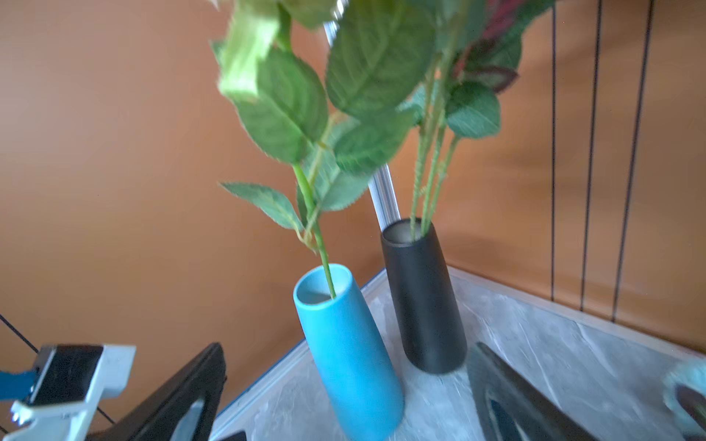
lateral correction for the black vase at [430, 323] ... right
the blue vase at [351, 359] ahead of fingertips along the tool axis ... 0.11 meters
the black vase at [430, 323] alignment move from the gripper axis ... 0.11 meters right, 0.19 meters down
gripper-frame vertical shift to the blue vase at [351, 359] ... 0.16 meters down
